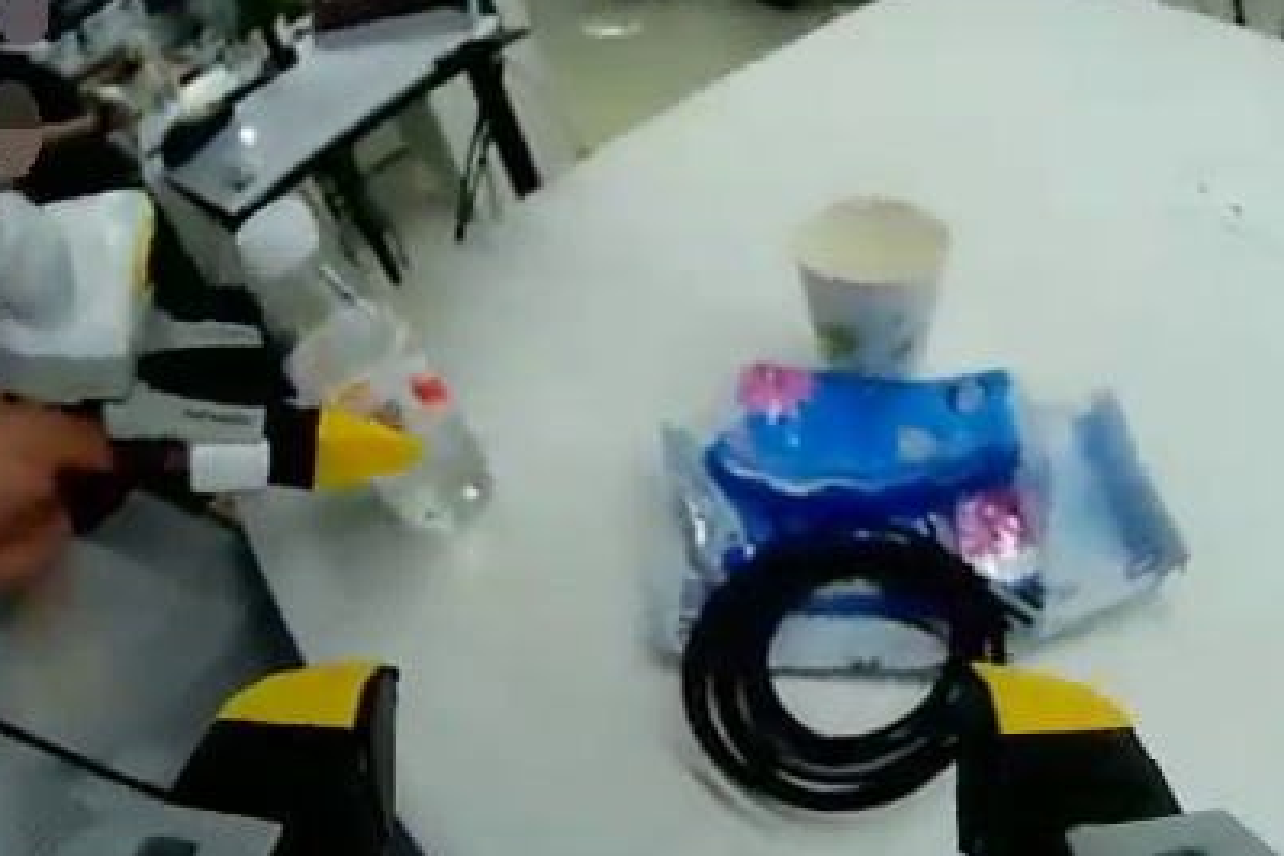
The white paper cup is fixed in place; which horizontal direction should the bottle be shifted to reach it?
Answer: right
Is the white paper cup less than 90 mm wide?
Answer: yes
